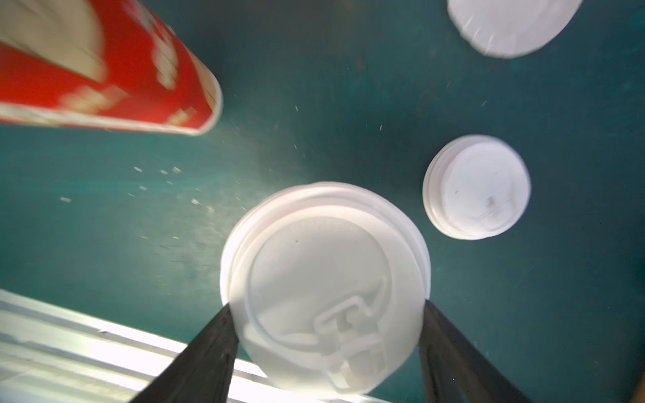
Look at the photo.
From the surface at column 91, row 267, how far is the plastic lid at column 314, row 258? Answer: 10.3 in.
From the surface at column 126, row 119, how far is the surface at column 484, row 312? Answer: 13.0 in.
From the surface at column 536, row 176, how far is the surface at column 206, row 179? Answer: 12.8 in.
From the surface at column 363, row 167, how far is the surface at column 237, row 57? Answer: 5.9 in.
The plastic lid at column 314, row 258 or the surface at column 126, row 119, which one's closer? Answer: The plastic lid at column 314, row 258.
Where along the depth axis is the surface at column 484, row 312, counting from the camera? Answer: 9.2 in.
